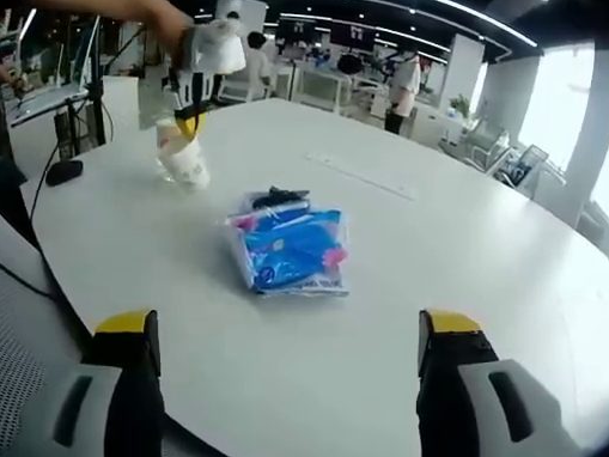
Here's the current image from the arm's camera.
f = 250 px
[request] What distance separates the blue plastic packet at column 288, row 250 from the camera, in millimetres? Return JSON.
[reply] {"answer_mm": 295}
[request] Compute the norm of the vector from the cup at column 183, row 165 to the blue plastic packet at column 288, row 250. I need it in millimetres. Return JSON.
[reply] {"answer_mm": 212}
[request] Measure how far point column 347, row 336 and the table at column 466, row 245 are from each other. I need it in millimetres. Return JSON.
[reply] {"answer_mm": 343}
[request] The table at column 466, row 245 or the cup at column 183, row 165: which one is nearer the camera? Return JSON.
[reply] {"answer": "cup"}
